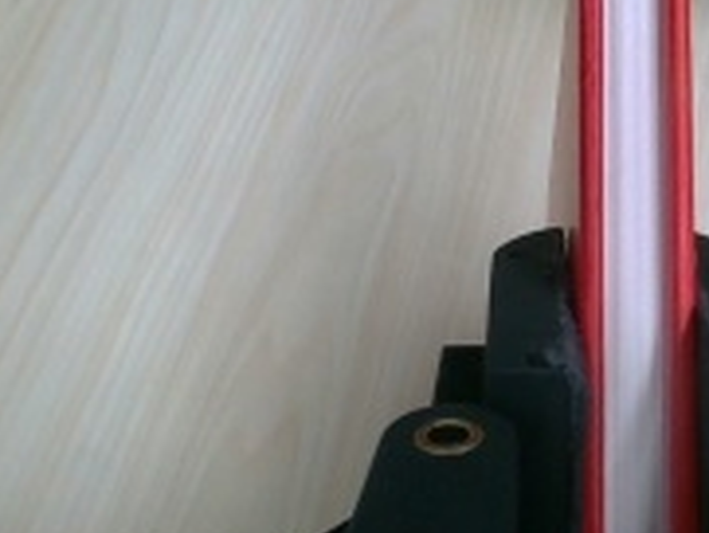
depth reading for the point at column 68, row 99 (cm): 40.8
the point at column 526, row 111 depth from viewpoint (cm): 37.7
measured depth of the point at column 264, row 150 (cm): 38.9
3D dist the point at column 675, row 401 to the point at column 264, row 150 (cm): 32.0
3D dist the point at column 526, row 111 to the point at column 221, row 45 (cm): 14.3
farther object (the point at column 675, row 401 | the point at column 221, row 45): point at column 221, row 45
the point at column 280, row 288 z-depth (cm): 36.9
